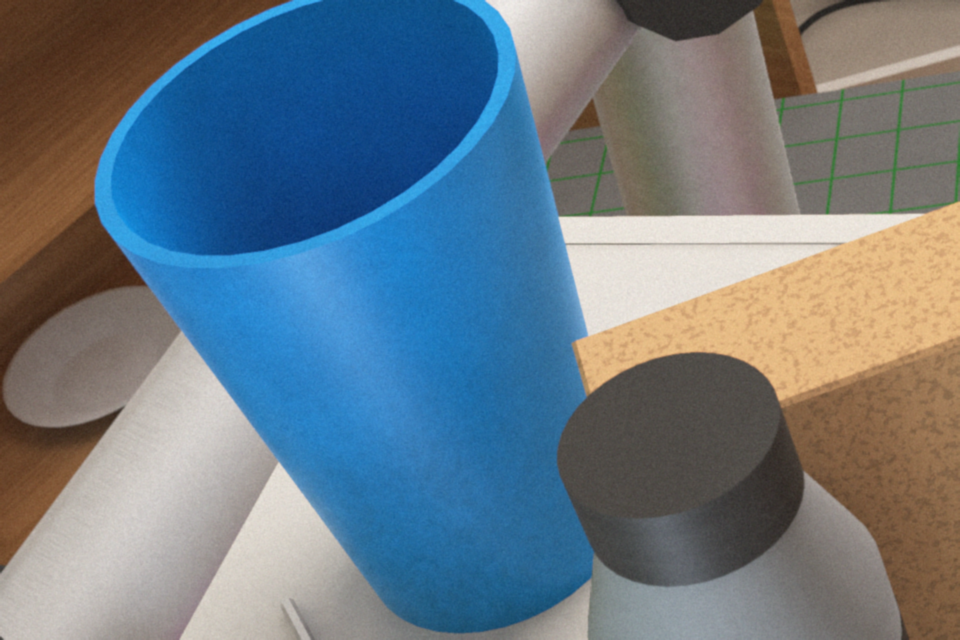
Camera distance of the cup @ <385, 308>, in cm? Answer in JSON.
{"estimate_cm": 39}
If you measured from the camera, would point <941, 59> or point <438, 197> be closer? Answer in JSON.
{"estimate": "point <438, 197>"}
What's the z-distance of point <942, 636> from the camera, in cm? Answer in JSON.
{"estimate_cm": 39}
